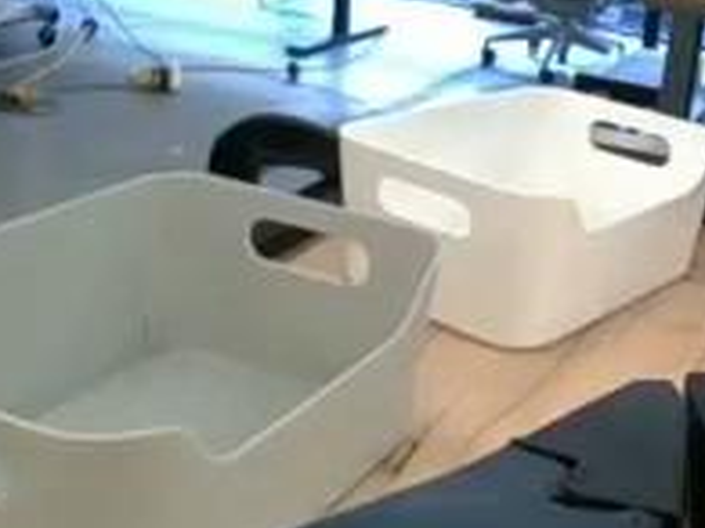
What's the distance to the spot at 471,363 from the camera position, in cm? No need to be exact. 55 cm
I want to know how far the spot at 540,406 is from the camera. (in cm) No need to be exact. 51 cm
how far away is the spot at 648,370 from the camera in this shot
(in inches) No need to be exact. 21 in
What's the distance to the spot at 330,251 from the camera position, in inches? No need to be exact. 22 in
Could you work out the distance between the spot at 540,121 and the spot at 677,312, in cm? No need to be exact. 16 cm
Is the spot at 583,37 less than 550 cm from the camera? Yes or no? yes
